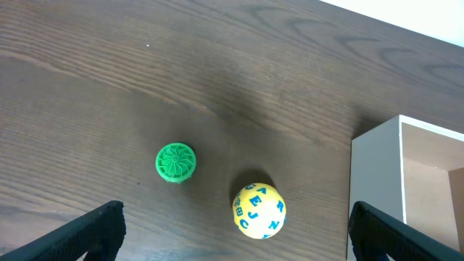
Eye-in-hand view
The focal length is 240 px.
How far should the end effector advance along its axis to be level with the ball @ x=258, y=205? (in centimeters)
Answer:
about 13.2 centimeters
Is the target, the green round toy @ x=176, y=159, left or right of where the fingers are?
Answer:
left
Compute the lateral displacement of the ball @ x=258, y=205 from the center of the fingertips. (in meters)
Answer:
0.028 meters to the right
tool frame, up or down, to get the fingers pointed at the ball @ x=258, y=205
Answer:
down
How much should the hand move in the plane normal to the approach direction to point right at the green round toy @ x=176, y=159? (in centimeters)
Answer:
7.4 centimeters to the left, 9.6 centimeters down
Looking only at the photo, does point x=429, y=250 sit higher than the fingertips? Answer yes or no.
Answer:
no
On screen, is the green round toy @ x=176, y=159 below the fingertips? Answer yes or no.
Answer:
no
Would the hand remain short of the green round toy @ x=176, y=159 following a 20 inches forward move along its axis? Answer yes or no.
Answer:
no
